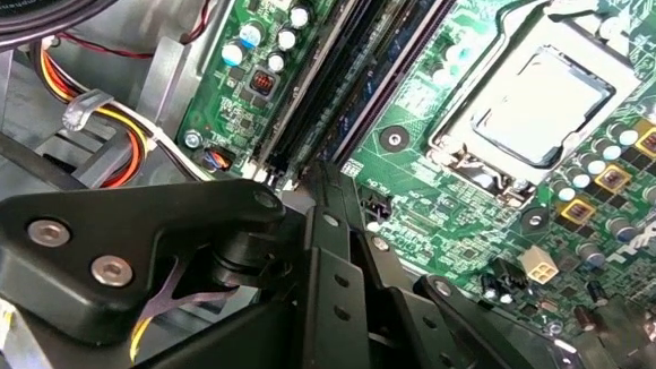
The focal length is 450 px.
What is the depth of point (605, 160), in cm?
17.6
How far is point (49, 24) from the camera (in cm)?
12.1
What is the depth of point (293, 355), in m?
0.07
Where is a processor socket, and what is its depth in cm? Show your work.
Location: (549, 80)
Endpoints: (475, 67), (591, 133)
Size in pixels = √((591 − 475)² + (133 − 67)²) = 133 px
Actual size ≈ 5.1 cm
Depth = focal length × actual size / size in pixels = 450 × 5.1 / 133 = 17.3 cm
